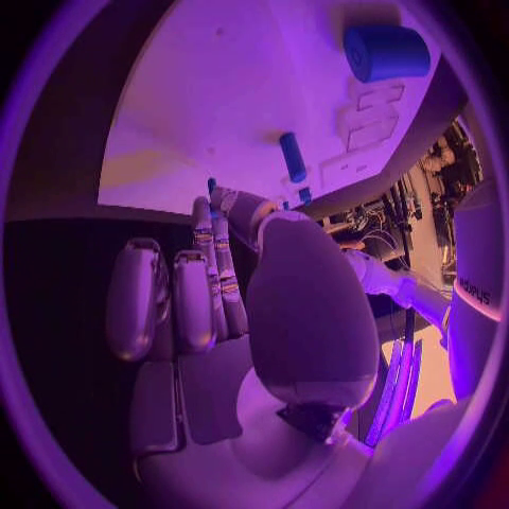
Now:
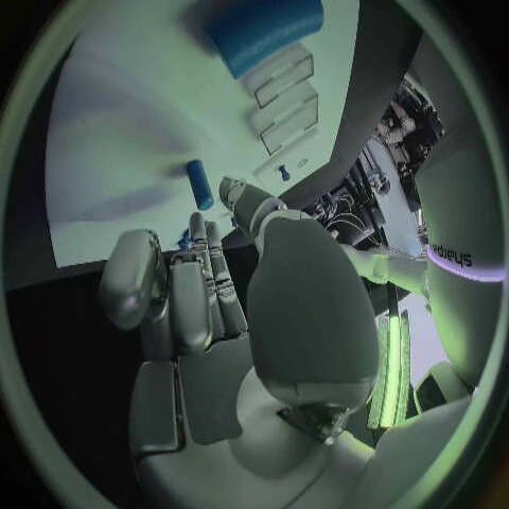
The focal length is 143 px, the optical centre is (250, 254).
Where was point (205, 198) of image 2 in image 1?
[299, 172]
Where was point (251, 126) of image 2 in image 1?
[340, 122]
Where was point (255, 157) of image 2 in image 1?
[328, 149]
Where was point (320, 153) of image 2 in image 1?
[377, 163]
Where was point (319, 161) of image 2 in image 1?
[373, 171]
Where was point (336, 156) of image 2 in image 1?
[386, 170]
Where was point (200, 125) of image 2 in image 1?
[305, 103]
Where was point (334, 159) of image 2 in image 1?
[384, 173]
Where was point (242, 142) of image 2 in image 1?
[326, 132]
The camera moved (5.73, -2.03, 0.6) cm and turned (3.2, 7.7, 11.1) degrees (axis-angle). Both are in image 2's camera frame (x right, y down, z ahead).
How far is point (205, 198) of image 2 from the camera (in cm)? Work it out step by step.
In image 1: (299, 172)
Lens distortion: too large to triangulate
Estimated depth ≈ 11.7 cm
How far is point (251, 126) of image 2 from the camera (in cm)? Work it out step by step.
In image 1: (340, 122)
Lens distortion: too large to triangulate
Estimated depth ≈ 12.9 cm
